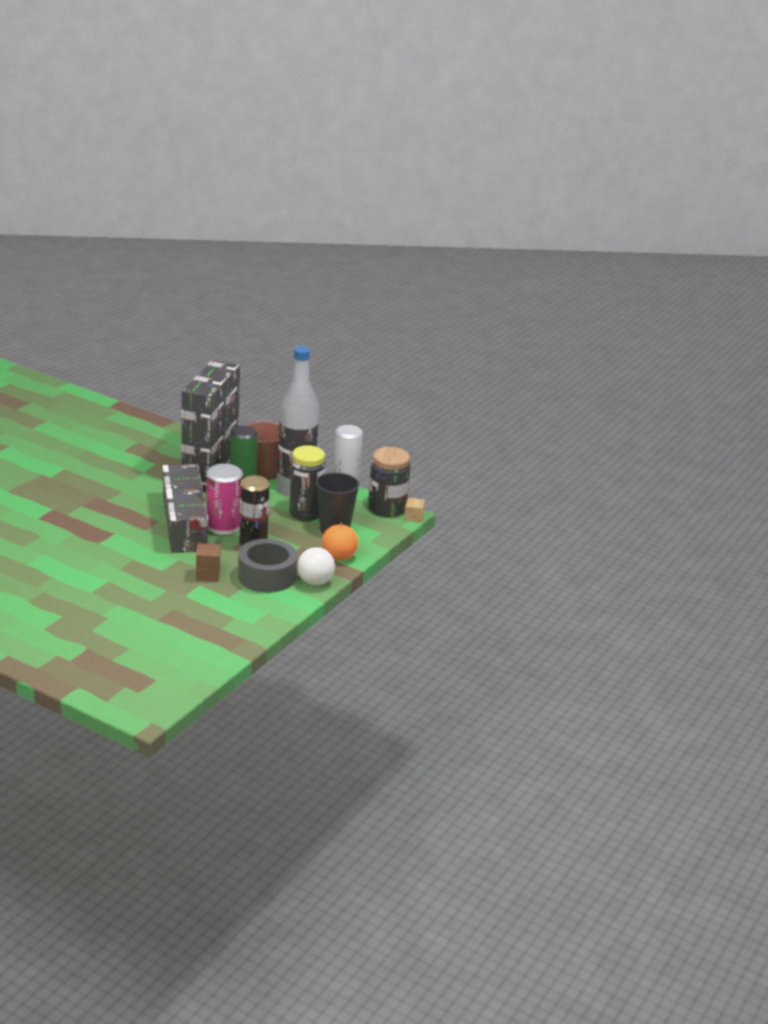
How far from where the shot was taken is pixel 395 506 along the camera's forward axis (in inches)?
116.28

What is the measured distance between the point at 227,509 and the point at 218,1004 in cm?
89.3

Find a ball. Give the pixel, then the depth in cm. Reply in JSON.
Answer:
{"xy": [316, 566], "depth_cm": 270.0}

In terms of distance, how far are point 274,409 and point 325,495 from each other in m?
2.035

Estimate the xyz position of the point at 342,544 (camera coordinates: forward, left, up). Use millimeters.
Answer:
(2782, 76, -59)

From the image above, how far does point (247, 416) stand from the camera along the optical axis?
15.690 feet

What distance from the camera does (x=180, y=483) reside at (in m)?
2.885

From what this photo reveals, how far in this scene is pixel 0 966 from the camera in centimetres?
278.4

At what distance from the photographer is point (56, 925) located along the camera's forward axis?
9.448 feet

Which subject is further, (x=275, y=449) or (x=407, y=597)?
(x=407, y=597)

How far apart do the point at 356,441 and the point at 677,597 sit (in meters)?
1.393

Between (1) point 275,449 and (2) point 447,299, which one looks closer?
(1) point 275,449

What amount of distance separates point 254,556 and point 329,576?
0.149 metres

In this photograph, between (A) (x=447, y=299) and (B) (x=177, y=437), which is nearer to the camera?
(B) (x=177, y=437)

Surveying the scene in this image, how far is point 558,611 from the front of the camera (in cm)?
393.6

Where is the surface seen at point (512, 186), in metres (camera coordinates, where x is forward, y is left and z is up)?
(6.140, -0.516, 1.307)

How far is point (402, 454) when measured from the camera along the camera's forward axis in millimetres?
2943

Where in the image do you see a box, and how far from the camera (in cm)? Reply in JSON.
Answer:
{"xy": [210, 416], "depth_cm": 292.1}

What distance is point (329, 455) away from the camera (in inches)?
180.86
